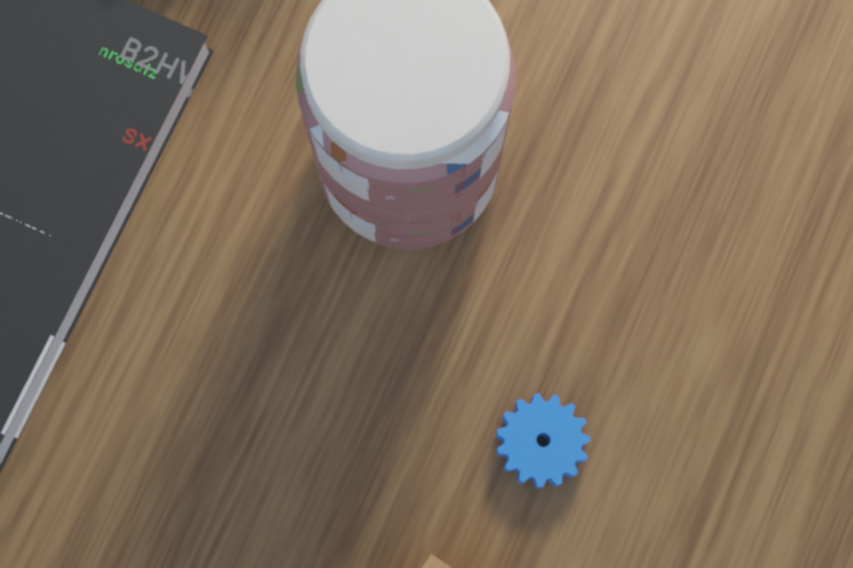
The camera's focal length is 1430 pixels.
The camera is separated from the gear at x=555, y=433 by 0.61 m.
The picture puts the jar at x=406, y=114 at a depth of 0.50 m.
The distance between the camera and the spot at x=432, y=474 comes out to 0.62 m.
